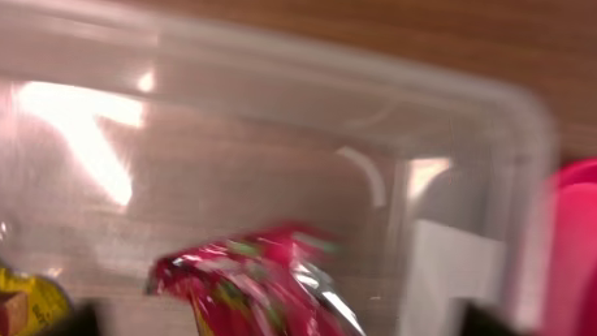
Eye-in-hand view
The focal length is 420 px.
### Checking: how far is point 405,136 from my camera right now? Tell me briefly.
From the lens, point 405,136 is about 9 inches away.

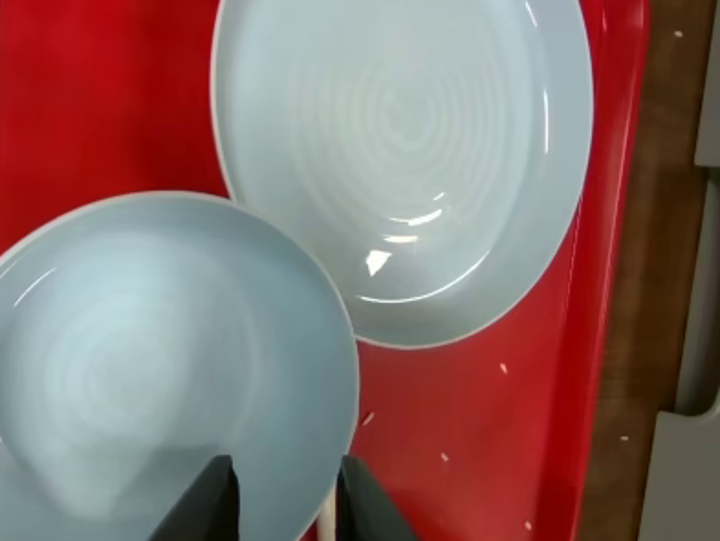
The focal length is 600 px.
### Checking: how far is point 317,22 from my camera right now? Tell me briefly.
From the lens, point 317,22 is about 8 inches away.

